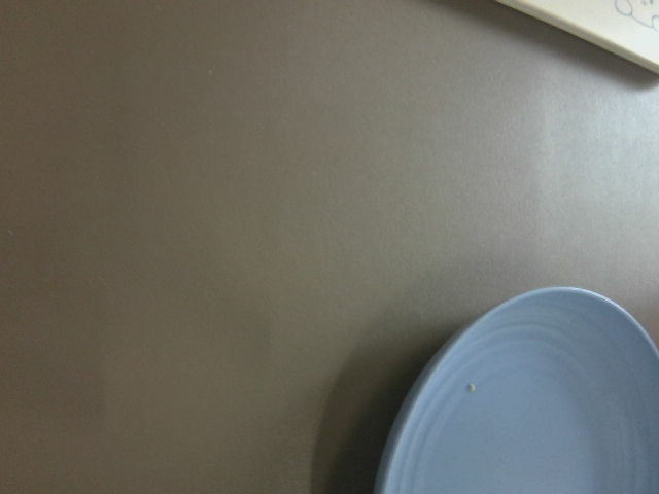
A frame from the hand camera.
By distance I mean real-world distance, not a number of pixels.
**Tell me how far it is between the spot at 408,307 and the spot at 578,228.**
13.5 centimetres

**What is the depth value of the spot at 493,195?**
26.7 centimetres

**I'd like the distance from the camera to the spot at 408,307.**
23.9 centimetres

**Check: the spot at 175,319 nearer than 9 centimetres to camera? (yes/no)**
No

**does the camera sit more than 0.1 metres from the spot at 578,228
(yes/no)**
Yes

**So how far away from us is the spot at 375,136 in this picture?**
23.4 centimetres

